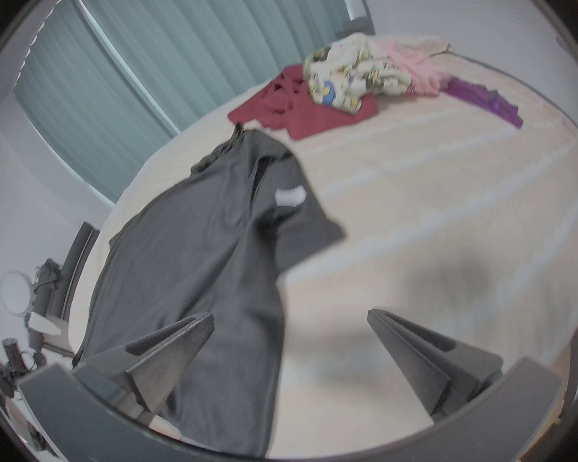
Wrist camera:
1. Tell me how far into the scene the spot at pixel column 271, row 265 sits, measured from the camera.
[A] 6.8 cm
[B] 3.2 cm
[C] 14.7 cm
C
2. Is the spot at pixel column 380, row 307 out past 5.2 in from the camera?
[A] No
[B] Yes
A
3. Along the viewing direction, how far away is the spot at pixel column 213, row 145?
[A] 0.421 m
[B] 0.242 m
A
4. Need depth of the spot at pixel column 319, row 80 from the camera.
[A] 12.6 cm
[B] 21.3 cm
B
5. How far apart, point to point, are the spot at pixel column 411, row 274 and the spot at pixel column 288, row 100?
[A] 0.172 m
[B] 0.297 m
B
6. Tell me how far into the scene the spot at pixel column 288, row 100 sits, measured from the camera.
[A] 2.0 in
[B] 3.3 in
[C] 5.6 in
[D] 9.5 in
D
